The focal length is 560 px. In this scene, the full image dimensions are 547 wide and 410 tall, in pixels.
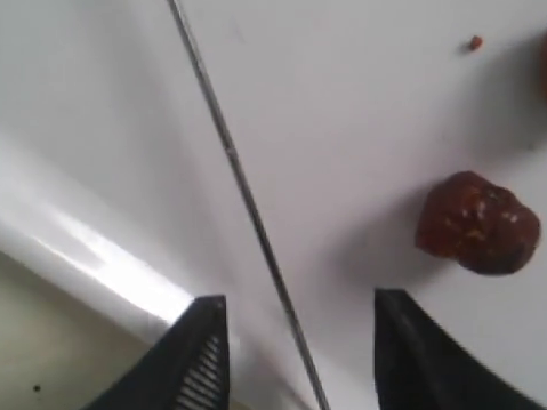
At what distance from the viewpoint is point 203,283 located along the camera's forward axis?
14.3cm

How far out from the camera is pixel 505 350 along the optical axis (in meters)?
0.15

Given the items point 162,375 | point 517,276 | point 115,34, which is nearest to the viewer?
point 162,375

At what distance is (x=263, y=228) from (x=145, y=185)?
0.03m

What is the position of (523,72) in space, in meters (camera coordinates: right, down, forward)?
(0.059, -0.031, 0.130)

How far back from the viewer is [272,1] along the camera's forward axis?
123 millimetres

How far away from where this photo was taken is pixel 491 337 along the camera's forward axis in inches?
6.03

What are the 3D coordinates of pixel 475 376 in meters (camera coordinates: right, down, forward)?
(0.029, 0.025, 0.082)

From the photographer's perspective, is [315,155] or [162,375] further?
[315,155]

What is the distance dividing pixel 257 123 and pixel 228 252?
33 mm

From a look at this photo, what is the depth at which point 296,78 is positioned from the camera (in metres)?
0.13

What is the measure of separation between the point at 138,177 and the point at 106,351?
4.8cm

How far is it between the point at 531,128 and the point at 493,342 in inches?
2.32

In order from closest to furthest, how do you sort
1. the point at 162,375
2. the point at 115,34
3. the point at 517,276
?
the point at 162,375 < the point at 115,34 < the point at 517,276

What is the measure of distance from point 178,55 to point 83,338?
7.5 cm

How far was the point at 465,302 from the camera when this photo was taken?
5.87 inches

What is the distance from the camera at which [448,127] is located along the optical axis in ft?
0.44

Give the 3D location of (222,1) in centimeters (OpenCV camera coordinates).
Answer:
(-1.1, -4.4, 12.2)

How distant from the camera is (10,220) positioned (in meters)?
0.13

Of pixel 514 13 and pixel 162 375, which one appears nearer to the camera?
pixel 162 375

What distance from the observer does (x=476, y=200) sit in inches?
4.63

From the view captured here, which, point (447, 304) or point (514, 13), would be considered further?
point (447, 304)
